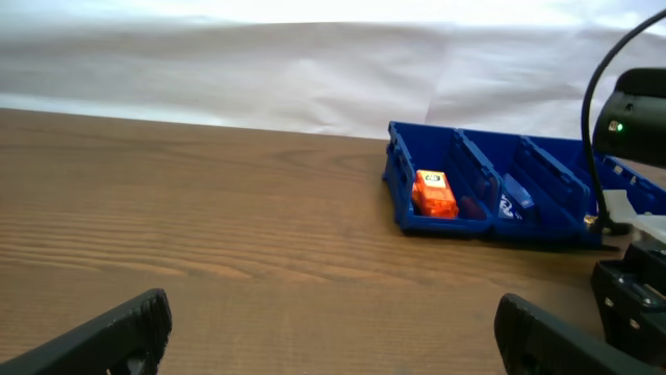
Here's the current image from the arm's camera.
Operator: Figure out the distance from the fingertips to the orange candy. Measure in inches. Reply in plain English.
Robot: The separation between the fingertips and the orange candy measures 12.5 in.
